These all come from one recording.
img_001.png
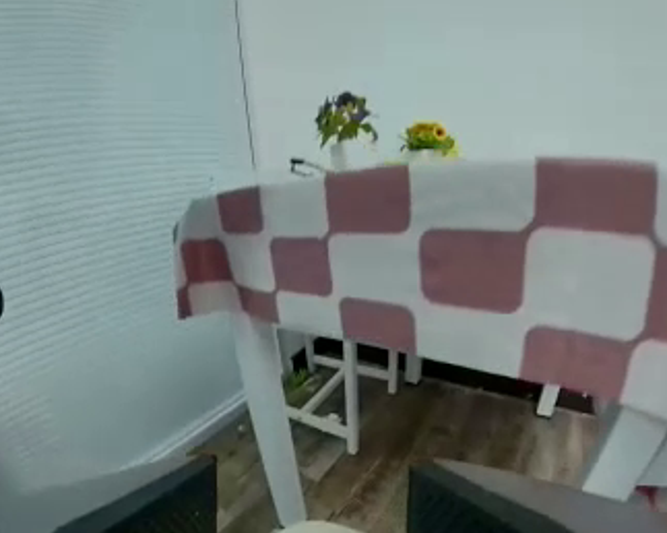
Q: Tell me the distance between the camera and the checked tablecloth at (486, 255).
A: 22.5cm
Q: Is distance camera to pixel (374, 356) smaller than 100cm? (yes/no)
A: No
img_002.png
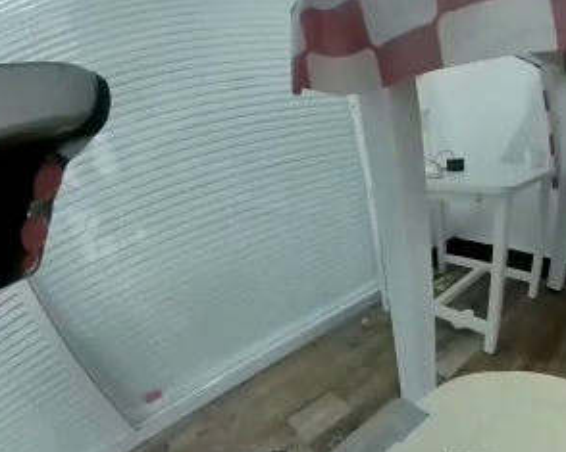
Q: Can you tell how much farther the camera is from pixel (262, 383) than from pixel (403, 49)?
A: 54.0cm
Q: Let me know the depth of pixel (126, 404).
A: 70.8cm
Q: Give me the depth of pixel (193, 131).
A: 74.4cm
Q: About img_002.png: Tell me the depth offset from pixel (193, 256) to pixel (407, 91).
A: -47.3cm
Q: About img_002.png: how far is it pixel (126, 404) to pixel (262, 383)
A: 39.8cm
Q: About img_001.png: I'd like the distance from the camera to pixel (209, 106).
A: 91.5cm
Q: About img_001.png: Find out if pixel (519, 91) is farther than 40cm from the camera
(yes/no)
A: Yes
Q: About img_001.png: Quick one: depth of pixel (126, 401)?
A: 74.7cm
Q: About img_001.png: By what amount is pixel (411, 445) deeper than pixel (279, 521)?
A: 26.9cm
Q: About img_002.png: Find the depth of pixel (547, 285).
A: 75.6cm
